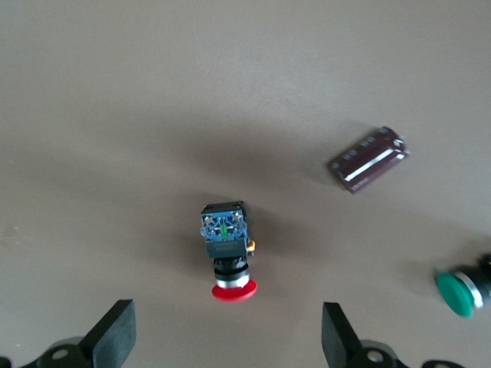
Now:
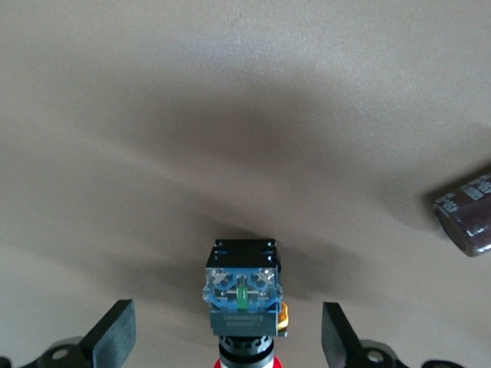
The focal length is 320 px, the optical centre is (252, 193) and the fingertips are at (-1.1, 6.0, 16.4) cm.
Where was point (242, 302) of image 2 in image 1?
[224, 235]
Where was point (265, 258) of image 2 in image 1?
[235, 208]
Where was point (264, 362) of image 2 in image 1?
[242, 274]
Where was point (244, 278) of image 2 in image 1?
[223, 219]
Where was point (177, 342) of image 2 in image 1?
[188, 278]
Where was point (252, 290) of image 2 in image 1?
[229, 226]
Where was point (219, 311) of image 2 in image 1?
[211, 241]
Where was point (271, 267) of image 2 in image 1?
[238, 210]
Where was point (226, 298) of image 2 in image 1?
[214, 233]
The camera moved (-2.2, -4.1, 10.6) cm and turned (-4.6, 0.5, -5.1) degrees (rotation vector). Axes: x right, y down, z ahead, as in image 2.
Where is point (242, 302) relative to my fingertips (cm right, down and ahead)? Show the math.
Match in image 1: (224, 235)
Lens distortion: small
With the camera's turn undone = (224, 235) rotated by (4.6, -0.5, 5.1) degrees = (219, 206)
Disparity in y = 206 - 302 = -96 px
Pixels from centre = 206 - 193 = 13 px
Depth = (focal length * move down - pixels from centre * move ahead) / disparity = (320 * (-4.1) - 13 * 10.6) / (-96) = (-1312 - 137.8) / (-96) = -1449.8 / (-96) = 15.1 cm
Right of the camera = (x - centre x) * depth / focal length = (242 - 252) * 15.1 / 320 = -0.5 cm
Down from the camera = (y - centre y) * depth / focal length = (302 - 193) * 15.1 / 320 = 5.1 cm
From the fingertips = (right, down, depth) - fingertips = (-0.5, 5.1, 15.1) - (-1.1, 6.0, 16.4) = (0.6, -0.9, -1.3) cm
Between the fingers? yes
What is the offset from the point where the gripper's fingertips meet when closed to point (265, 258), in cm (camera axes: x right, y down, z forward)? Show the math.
Match in image 1: (235, 208)
Lens distortion: small
With the camera's turn undone = (235, 208) rotated by (4.6, -0.5, 5.1) degrees = (232, 181)
Disparity in y = 181 - 258 = -77 px
Pixels from centre = 181 - 193 = -12 px
Depth = (focal length * move down - pixels from centre * move ahead) / disparity = (320 * (-4.1) - (-12) * 10.6) / (-77) = (-1312 - (-127.2)) / (-77) = -1184.8 / (-77) = 15.4 cm
Right of the camera = (x - centre x) * depth / focal length = (265 - 252) * 15.4 / 320 = 0.6 cm
Down from the camera = (y - centre y) * depth / focal length = (258 - 193) * 15.4 / 320 = 3.1 cm
From the fingertips = (right, down, depth) - fingertips = (0.6, 3.1, 15.4) - (-1.1, 6.0, 16.4) = (1.7, -2.9, -1.0) cm
Between the fingers? no
